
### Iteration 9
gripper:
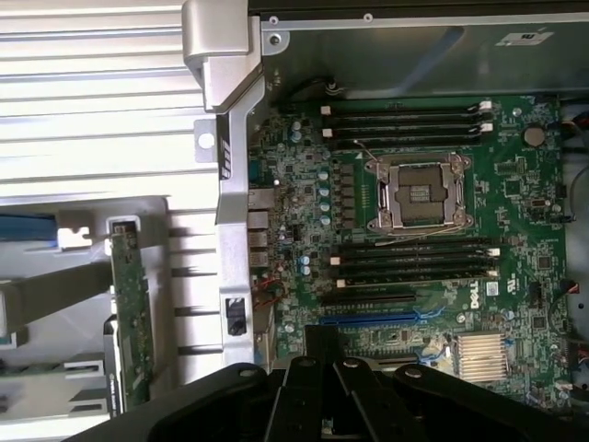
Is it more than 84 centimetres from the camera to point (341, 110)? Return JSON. {"value": false}
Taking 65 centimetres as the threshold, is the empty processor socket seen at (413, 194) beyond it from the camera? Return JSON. {"value": false}
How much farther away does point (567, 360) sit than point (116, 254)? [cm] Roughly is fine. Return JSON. {"value_cm": 7}
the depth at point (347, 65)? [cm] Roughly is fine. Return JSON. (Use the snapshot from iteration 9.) {"value_cm": 27}

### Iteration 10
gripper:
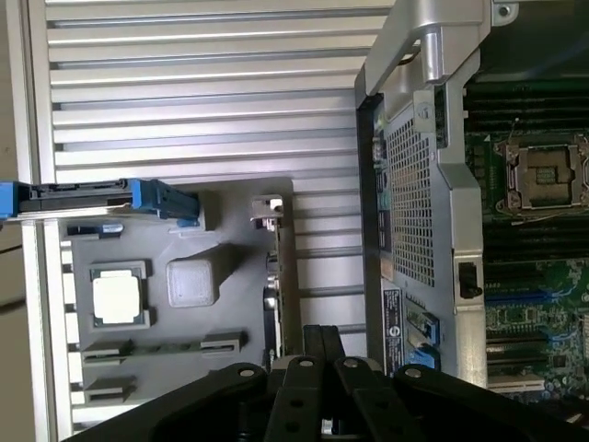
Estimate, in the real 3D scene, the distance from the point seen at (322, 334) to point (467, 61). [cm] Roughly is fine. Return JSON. {"value_cm": 17}
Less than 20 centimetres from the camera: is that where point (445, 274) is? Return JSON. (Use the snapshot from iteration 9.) {"value": false}

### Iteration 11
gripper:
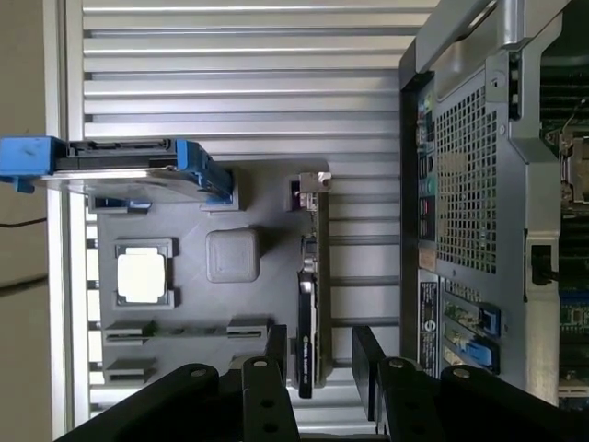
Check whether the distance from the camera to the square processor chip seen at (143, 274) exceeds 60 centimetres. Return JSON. {"value": false}

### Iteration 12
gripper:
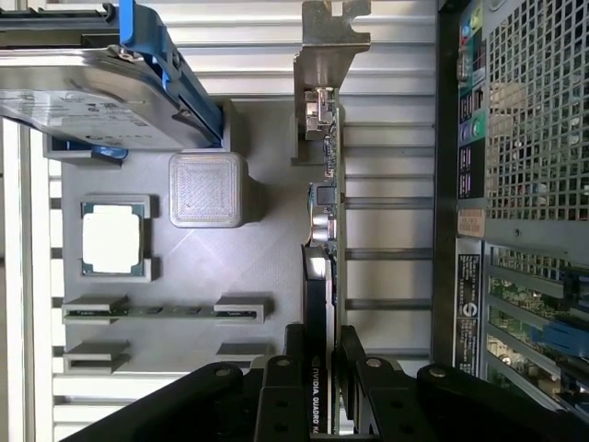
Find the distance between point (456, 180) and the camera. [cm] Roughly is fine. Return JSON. {"value_cm": 26}
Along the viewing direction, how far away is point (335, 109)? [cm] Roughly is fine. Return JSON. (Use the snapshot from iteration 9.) {"value_cm": 34}

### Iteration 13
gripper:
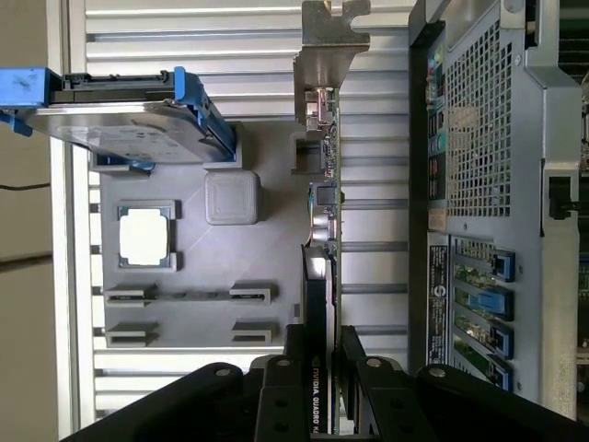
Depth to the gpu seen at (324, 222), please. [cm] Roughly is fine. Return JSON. {"value_cm": 16}
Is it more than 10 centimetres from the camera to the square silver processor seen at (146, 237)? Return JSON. {"value": true}
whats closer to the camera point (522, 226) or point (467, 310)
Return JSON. {"value": "point (522, 226)"}

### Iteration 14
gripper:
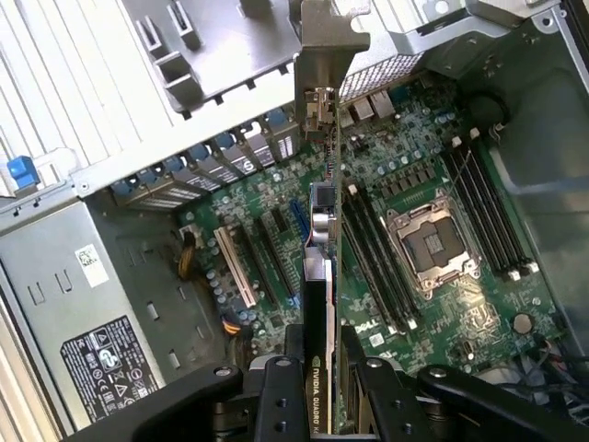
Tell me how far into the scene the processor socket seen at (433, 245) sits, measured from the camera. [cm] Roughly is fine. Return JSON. {"value_cm": 37}
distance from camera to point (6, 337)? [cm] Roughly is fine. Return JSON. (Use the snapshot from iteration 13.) {"value_cm": 117}
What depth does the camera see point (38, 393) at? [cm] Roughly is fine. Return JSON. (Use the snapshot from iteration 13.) {"value_cm": 117}
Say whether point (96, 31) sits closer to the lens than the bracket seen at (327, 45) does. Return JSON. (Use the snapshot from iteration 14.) {"value": false}
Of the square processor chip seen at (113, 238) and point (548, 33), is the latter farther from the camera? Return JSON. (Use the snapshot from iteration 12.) {"value": false}
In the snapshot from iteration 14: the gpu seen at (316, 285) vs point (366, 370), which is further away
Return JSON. {"value": "gpu seen at (316, 285)"}
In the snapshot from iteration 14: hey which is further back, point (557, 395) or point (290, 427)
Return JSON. {"value": "point (557, 395)"}
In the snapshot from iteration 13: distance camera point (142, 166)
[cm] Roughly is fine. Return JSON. {"value_cm": 32}
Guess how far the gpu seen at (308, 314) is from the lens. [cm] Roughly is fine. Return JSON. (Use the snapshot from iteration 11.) {"value_cm": 27}
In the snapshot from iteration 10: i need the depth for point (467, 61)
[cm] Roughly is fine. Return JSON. {"value_cm": 21}
